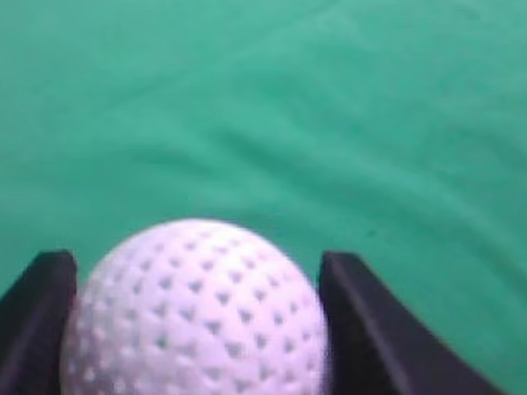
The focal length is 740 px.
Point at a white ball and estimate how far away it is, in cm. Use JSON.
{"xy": [196, 360], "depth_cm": 9.0}
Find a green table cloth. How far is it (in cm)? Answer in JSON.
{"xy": [25, 14], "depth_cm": 34.0}
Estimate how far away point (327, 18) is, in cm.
36.6
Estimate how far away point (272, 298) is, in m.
0.096
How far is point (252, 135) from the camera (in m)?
0.342
